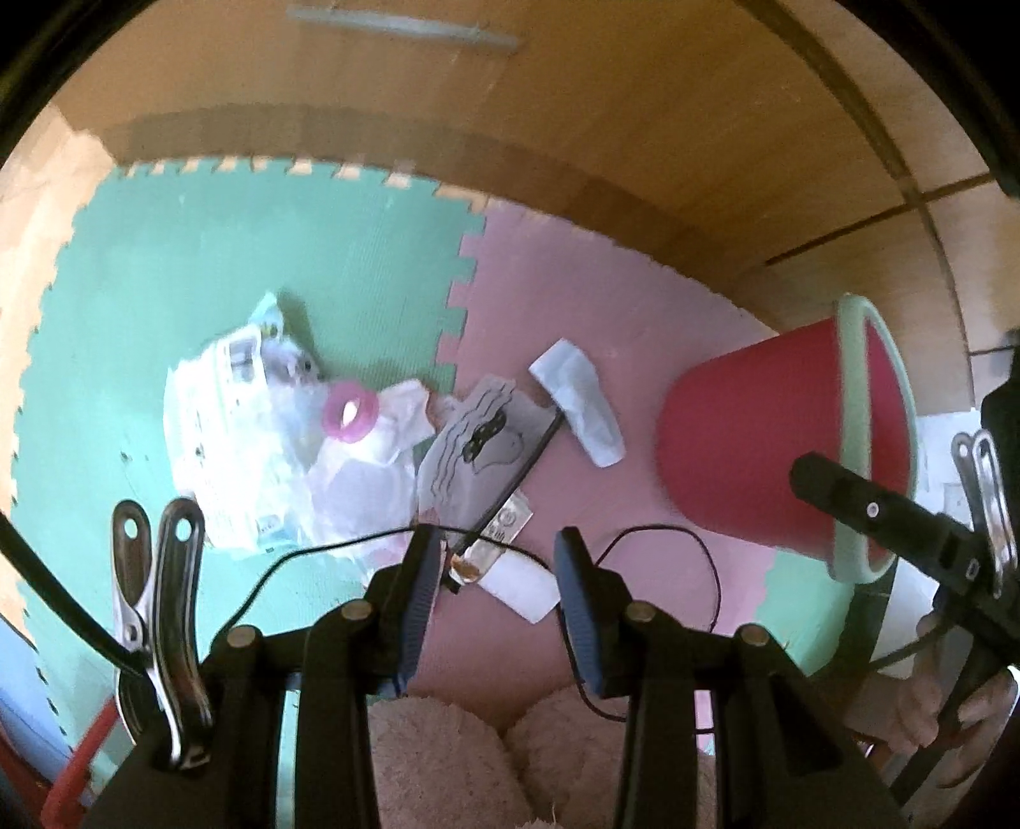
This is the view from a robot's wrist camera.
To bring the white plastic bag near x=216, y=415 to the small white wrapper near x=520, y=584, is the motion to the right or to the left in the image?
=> right
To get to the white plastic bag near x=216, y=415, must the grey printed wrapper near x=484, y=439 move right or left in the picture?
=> left
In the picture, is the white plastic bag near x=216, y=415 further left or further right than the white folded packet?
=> left
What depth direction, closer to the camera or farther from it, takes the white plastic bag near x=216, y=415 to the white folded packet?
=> farther
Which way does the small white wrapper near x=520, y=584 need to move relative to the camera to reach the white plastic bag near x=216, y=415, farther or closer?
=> closer
